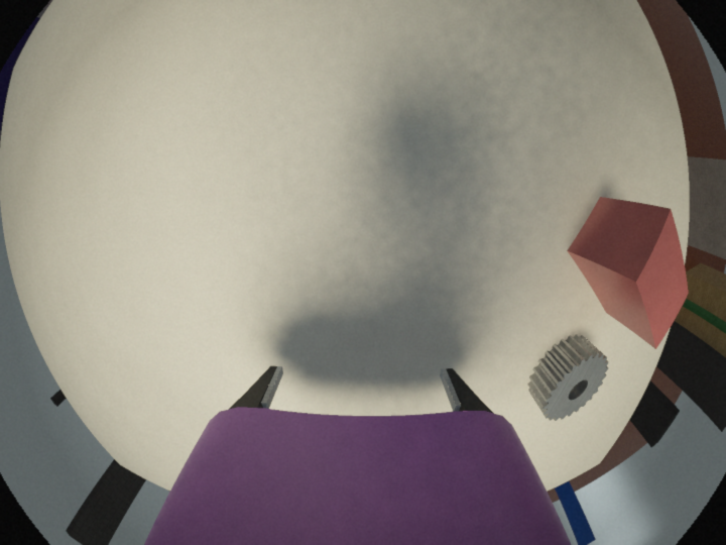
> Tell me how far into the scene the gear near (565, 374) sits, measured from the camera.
0.093 metres.
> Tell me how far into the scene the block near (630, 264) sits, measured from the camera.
0.058 metres.
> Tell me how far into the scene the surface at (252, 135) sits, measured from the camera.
0.088 metres.
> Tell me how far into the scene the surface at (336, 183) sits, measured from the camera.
0.093 metres.
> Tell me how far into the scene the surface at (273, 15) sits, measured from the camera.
0.069 metres.
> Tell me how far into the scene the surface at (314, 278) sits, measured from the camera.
0.105 metres.
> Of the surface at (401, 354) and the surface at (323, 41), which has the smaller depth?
The surface at (323, 41).
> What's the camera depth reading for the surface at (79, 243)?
0.107 metres.
